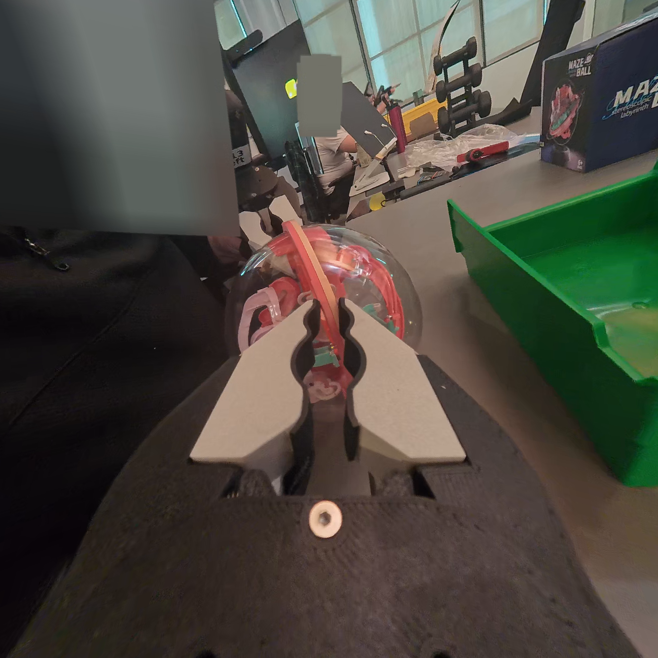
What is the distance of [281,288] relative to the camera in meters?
0.17

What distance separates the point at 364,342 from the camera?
102 millimetres

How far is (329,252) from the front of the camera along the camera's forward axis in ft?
0.56

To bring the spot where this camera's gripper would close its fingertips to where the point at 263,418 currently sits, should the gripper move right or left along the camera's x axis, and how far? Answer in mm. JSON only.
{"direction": "left", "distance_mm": 18}

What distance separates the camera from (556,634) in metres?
0.04

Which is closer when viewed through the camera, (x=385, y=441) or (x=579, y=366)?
(x=385, y=441)

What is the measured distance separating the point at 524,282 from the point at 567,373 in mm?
60

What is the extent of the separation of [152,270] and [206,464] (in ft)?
0.88

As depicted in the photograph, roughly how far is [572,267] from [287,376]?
35.5 cm

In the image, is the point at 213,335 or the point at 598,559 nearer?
the point at 598,559

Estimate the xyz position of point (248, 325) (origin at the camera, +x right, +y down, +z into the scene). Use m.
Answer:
(-0.051, -0.002, 0.177)

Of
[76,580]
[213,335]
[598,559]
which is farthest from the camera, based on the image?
[213,335]

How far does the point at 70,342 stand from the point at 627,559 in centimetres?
33.9

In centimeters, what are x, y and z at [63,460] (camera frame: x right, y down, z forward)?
(-16.7, 8.3, 17.4)

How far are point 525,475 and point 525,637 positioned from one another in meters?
0.03

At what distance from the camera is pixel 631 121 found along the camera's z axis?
409mm

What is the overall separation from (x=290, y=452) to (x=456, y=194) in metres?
0.70

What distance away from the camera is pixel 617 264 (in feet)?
0.90

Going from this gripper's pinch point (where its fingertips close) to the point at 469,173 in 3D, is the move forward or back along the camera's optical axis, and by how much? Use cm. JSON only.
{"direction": "forward", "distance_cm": 55.7}

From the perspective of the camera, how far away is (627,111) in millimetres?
403

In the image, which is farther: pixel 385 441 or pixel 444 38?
pixel 444 38

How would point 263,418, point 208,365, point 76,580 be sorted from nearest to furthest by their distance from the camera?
1. point 76,580
2. point 263,418
3. point 208,365

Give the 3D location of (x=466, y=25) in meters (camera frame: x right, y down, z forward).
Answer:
(1.844, -4.062, 3.691)

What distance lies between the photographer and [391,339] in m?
0.10

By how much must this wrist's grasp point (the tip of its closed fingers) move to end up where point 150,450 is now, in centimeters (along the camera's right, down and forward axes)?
(-4.2, 4.3, -8.8)

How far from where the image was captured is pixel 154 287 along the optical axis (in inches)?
10.35

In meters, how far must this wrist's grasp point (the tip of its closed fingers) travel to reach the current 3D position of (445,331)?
0.19
